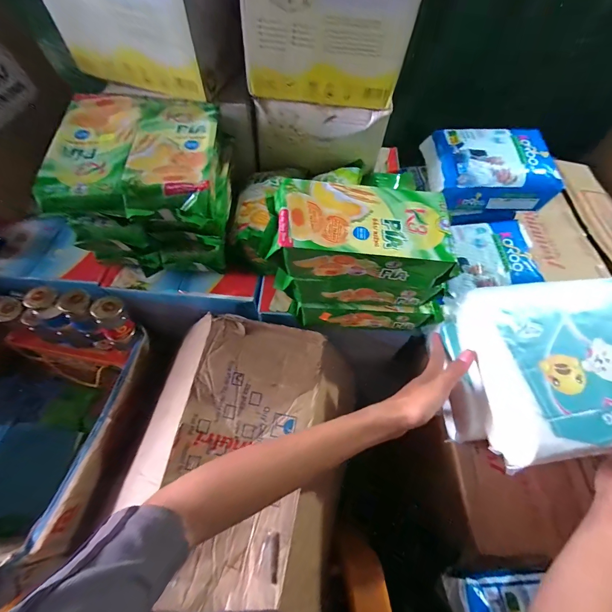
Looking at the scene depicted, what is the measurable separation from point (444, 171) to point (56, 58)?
36.49 inches

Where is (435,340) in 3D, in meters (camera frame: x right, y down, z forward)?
(0.208, 0.055, 0.487)

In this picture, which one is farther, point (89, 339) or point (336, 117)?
point (89, 339)

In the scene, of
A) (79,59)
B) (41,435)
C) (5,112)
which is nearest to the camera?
(79,59)

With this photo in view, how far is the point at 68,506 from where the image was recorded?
1.460ft

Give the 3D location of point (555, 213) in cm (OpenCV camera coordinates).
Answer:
(61.0, -22.7, 74.0)

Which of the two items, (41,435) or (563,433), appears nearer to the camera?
(563,433)

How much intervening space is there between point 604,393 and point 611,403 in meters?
0.011

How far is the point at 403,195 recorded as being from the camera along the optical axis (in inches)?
15.22

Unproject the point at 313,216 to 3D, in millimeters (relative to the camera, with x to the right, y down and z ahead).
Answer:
(8, -108, 365)

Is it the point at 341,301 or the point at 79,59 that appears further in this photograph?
the point at 79,59

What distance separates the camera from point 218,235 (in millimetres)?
489

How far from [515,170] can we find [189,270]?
2.060 ft

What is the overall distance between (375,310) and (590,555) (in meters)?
0.379

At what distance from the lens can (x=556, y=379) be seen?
0.335 m

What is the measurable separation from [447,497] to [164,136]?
2.289ft

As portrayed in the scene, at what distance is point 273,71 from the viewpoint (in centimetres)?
48.0

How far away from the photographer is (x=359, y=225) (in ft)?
1.198

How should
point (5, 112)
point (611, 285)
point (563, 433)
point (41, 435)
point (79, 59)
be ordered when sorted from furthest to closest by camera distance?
point (41, 435), point (5, 112), point (79, 59), point (611, 285), point (563, 433)

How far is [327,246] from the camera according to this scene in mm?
343

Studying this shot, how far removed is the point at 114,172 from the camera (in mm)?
404

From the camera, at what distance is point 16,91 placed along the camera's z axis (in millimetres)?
625

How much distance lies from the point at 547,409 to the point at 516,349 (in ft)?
0.219
